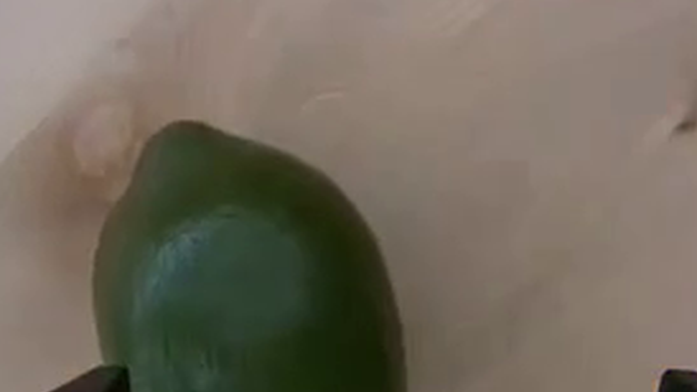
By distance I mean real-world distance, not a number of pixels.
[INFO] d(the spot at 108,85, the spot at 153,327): 5.7 cm
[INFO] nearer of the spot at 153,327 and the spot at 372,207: The spot at 153,327
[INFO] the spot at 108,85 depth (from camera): 16.2 cm
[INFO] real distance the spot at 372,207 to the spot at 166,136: 4.5 cm
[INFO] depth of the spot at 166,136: 15.5 cm
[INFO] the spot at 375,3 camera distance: 16.5 cm
